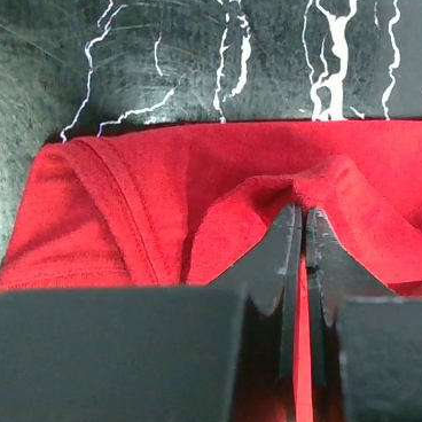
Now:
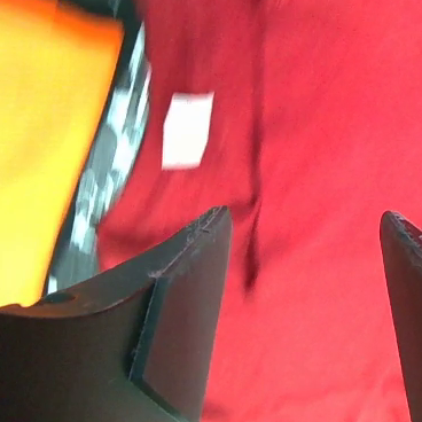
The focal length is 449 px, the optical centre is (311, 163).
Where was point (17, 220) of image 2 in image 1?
out of view
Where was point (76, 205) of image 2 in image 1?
out of view
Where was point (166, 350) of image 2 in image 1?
on the gripper
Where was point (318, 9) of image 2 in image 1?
hidden
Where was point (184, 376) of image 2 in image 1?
on the gripper
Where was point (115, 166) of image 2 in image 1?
out of view
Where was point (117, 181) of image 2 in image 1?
out of view
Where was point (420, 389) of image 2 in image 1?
on the gripper
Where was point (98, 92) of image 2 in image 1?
out of view
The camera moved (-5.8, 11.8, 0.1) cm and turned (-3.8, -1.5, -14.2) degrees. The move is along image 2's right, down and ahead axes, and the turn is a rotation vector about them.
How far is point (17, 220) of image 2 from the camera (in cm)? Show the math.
Same point in image 1: out of view, so can't triangulate
Estimated depth ≈ 16.9 cm
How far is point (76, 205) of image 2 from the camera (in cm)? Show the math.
Same point in image 1: out of view, so can't triangulate
Estimated depth ≈ 20.9 cm
